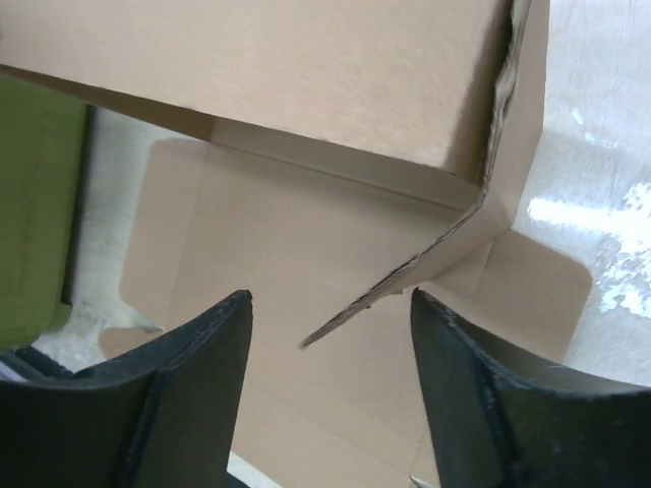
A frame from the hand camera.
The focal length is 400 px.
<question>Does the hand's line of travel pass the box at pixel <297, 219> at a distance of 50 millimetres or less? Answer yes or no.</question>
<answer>No.</answer>
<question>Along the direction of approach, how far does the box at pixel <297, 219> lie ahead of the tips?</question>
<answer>135 millimetres.</answer>
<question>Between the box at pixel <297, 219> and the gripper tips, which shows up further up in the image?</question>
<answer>The box at pixel <297, 219>.</answer>
